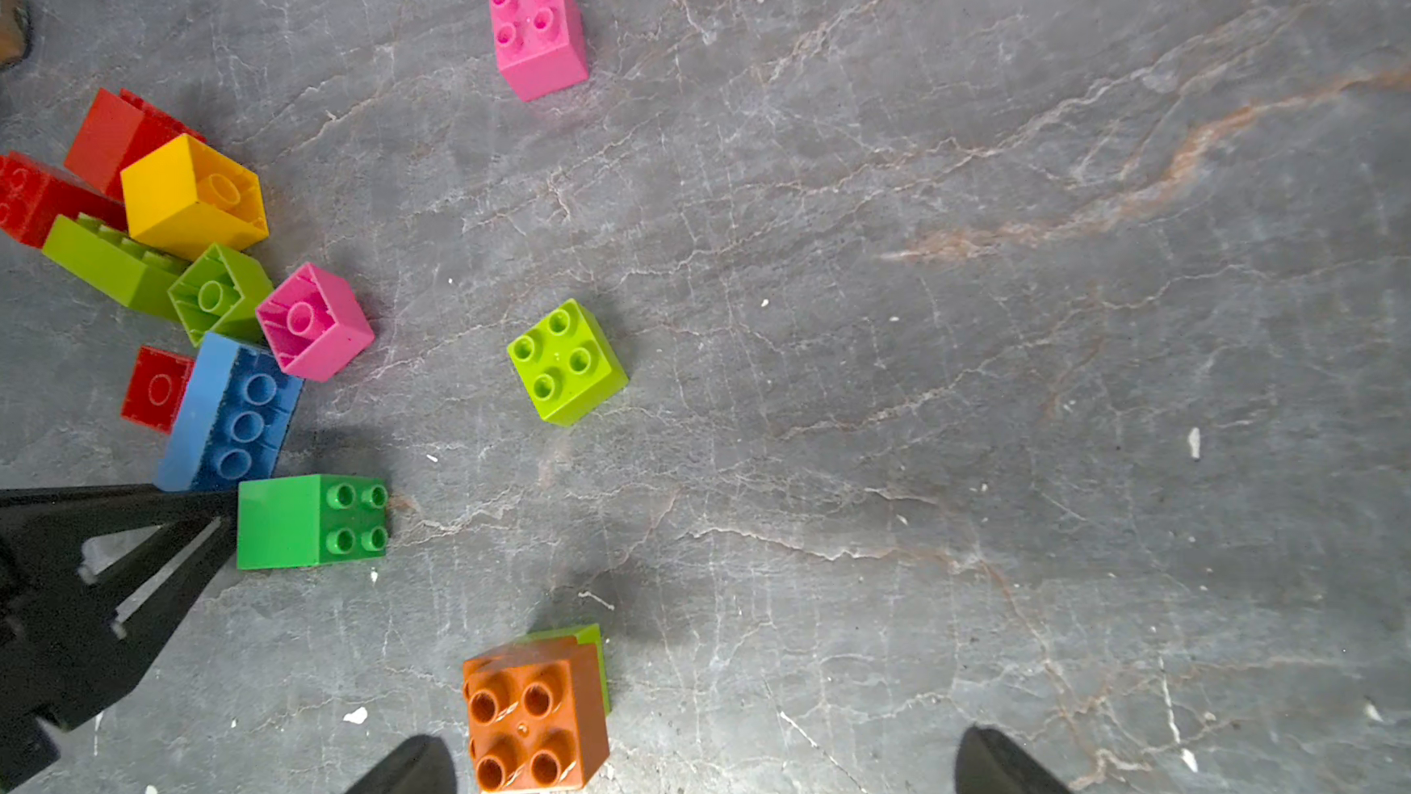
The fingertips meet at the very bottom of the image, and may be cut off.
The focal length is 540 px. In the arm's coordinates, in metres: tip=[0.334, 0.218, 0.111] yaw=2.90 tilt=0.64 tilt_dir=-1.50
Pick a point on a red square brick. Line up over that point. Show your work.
Red square brick: at (156, 388)
Going straight down, the gripper lands at: (771, 645)
Offset right in the image ≈ -0.267 m
Offset up in the image ≈ 0.094 m
Image right, in the arm's axes = (cos(yaw), sin(yaw)) = (cos(2.90), sin(2.90)) = (-0.971, 0.239)
Image up, in the arm's axes = (-sin(yaw), cos(yaw)) = (-0.239, -0.971)
Move = offset right × image right + offset up × image up = -0.267 × (-0.971, 0.239) + 0.094 × (-0.239, -0.971) = (0.237, -0.155) m
Target = tip + move = (0.334, 0.218) + (0.237, -0.155) = (0.571, 0.063) m
Length of the move = √(0.237² + (-0.155)²) = 0.283 m
Already lined up (within 0.02 m)? 0.283 ≥ 0.02, so no
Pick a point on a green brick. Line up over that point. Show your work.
Green brick: at (308, 523)
Going straight down, the gripper lands at: (771, 645)
Offset right in the image ≈ -0.168 m
Offset up in the image ≈ 0.039 m
Image right, in the arm's axes = (cos(yaw), sin(yaw)) = (cos(2.90), sin(2.90)) = (-0.971, 0.239)
Image up, in the arm's axes = (-sin(yaw), cos(yaw)) = (-0.239, -0.971)
Move = offset right × image right + offset up × image up = -0.168 × (-0.971, 0.239) + 0.039 × (-0.239, -0.971) = (0.154, -0.078) m
Target = tip + move = (0.334, 0.218) + (0.154, -0.078) = (0.488, 0.140) m
Length of the move = √(0.154² + (-0.078)²) = 0.173 m
Already lined up (within 0.02 m)? 0.173 ≥ 0.02, so no
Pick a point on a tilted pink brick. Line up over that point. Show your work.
Tilted pink brick: at (316, 321)
Going straight down, the gripper lands at: (771, 645)
Offset right in the image ≈ -0.182 m
Offset up in the image ≈ 0.116 m
Image right, in the arm's axes = (cos(yaw), sin(yaw)) = (cos(2.90), sin(2.90)) = (-0.971, 0.239)
Image up, in the arm's axes = (-sin(yaw), cos(yaw)) = (-0.239, -0.971)
Move = offset right × image right + offset up × image up = -0.182 × (-0.971, 0.239) + 0.116 × (-0.239, -0.971) = (0.149, -0.156) m
Target = tip + move = (0.334, 0.218) + (0.149, -0.156) = (0.483, 0.062) m
Length of the move = √(0.149² + (-0.156)²) = 0.216 m
Already lined up (within 0.02 m)? 0.216 ≥ 0.02, so no
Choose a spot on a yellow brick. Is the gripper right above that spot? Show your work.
Yellow brick: at (191, 193)
Going straight down, the gripper lands at: (771, 645)
Offset right in the image ≈ -0.240 m
Offset up in the image ≈ 0.168 m
Image right, in the arm's axes = (cos(yaw), sin(yaw)) = (cos(2.90), sin(2.90)) = (-0.971, 0.239)
Image up, in the arm's axes = (-sin(yaw), cos(yaw)) = (-0.239, -0.971)
Move = offset right × image right + offset up × image up = -0.240 × (-0.971, 0.239) + 0.168 × (-0.239, -0.971) = (0.193, -0.220) m
Target = tip + move = (0.334, 0.218) + (0.193, -0.220) = (0.527, -0.002) m
Length of the move = √(0.193² + (-0.220)²) = 0.293 m
Lined up (within 0.02 m)? 0.293 ≥ 0.02, so no
